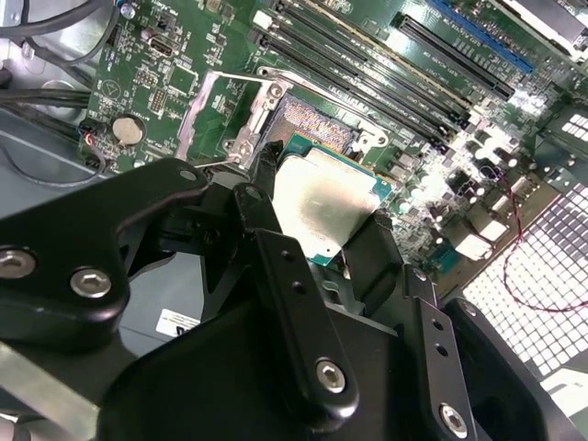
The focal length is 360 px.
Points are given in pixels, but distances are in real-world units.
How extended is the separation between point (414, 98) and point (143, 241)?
207 millimetres

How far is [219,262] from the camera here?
0.354ft

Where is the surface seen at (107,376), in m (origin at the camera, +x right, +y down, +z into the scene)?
(-0.030, 0.026, 0.059)

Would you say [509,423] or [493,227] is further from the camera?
[493,227]

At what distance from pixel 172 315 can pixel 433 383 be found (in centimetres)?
16.4

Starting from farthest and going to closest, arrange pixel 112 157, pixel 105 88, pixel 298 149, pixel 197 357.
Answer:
pixel 112 157 > pixel 105 88 > pixel 298 149 > pixel 197 357

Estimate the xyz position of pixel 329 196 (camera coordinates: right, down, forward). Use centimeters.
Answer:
(1.5, -0.9, 15.3)

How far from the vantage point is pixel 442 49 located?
224mm

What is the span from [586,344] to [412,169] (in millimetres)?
148

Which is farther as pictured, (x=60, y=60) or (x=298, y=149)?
(x=60, y=60)

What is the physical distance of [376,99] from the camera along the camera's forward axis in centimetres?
24.3

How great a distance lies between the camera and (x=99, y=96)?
243mm

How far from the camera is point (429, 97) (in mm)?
241

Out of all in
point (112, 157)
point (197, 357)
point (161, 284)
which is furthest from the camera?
point (112, 157)

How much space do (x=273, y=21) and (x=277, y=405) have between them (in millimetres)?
209

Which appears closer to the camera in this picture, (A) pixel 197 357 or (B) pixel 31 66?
(A) pixel 197 357

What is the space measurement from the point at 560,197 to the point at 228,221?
0.242 metres

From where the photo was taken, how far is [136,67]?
234 millimetres

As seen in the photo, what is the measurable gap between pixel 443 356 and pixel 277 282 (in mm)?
44

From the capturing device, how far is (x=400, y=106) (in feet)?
0.804

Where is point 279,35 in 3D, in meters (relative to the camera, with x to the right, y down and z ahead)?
(-0.008, -0.112, 0.220)

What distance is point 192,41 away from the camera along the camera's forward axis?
0.741 ft

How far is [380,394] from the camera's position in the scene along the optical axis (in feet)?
0.244
